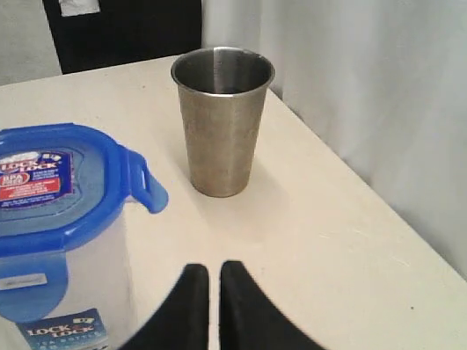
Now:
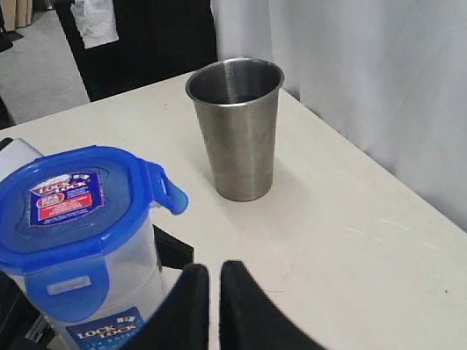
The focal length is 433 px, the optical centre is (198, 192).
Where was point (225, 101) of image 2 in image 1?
[211, 90]
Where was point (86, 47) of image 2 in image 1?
[63, 14]
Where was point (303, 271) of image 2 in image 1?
[273, 276]
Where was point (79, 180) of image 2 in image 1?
[49, 161]
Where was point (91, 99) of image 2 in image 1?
[63, 72]
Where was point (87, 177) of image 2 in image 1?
[58, 158]
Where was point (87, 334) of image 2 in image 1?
[38, 332]
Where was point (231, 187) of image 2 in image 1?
[207, 182]
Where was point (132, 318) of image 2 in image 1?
[90, 320]
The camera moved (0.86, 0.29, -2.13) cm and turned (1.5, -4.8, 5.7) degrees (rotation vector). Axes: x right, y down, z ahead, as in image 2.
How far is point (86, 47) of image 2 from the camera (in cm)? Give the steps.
In image 1: (63, 14)
Lens distortion: small
Without the rotation = (63, 14) rotated by (-1.5, 4.8, -5.7) degrees = (87, 43)
Shift in y = 43 − 47 = -4 px, too small to triangulate
Depth ≈ 66.3 cm
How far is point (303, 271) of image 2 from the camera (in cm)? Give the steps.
In image 1: (273, 276)
Lens distortion: small
Without the rotation = (273, 276) rotated by (-1.5, 4.8, -5.7) degrees = (320, 280)
Shift in x = 320 − 303 = 17 px
Pixels from centre = 320 − 198 = 122 px
Depth = (focal length × move right − pixels from centre × move ahead) / shift = (433 × 0.86 − 122 × (-2.13)) / 17 = (372.38 − (-259.86)) / 17 = 632.24 / 17 = 37.2 cm
